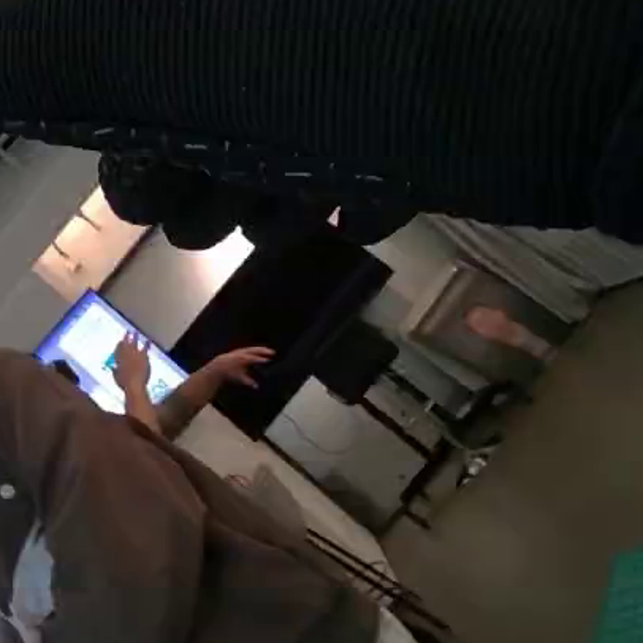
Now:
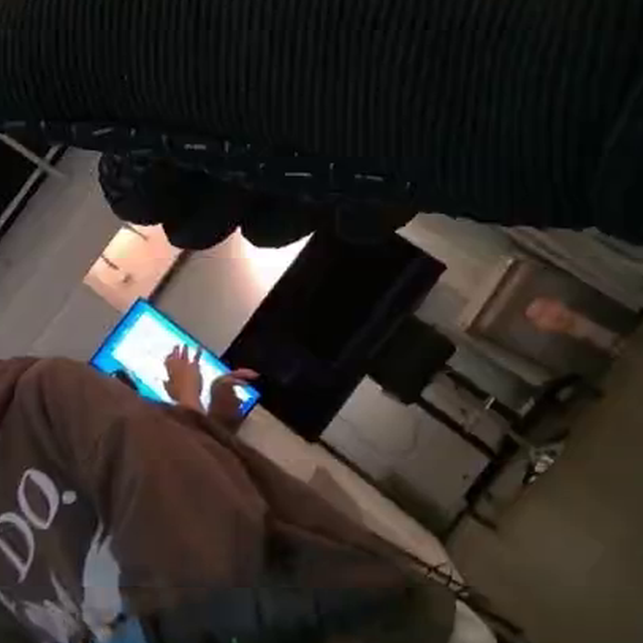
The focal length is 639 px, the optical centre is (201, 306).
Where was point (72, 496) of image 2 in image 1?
[10, 491]
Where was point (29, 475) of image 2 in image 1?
out of view
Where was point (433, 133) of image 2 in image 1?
on the gripper
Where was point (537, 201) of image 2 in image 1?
on the gripper
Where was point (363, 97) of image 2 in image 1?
on the gripper
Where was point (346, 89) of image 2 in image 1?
on the gripper
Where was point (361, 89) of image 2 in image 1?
on the gripper
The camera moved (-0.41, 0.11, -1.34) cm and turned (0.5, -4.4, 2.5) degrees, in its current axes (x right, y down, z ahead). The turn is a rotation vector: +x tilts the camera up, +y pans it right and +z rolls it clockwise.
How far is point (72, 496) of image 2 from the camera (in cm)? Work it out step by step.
In image 1: (10, 491)
Lens distortion: small
Corrected for the turn = (10, 491) rotated by (-0.5, 4.4, -2.5) degrees = (70, 500)
Shift in y = 500 - 496 = 4 px, too small to triangulate
Depth by eye ≈ 69.9 cm
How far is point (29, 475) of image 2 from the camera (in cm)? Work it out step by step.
In image 1: out of view, so can't triangulate
Depth by eye ≈ 73.1 cm
